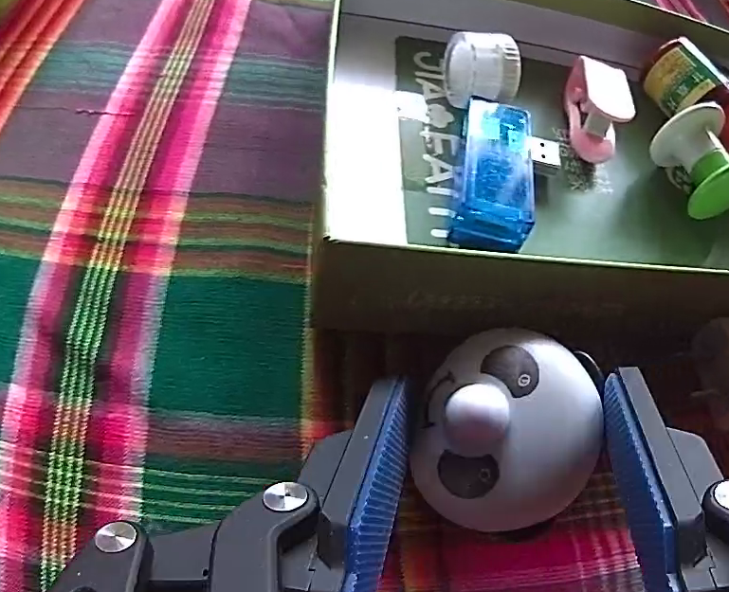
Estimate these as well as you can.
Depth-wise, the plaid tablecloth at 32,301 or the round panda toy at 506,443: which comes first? The round panda toy
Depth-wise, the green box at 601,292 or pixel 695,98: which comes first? The green box at 601,292
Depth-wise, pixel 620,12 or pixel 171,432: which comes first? Pixel 171,432
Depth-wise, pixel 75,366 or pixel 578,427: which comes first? Pixel 578,427
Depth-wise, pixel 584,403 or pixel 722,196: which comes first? Pixel 584,403
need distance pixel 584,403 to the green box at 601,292 3.4 centimeters
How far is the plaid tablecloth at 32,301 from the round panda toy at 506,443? 12.1 centimeters
